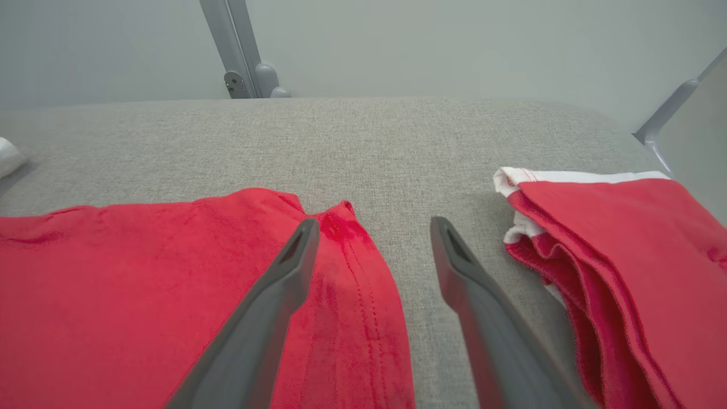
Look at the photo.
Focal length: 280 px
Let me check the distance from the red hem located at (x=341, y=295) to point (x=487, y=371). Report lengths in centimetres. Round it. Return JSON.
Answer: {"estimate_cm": 8}
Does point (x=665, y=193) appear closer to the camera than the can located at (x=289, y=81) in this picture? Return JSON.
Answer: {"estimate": null}
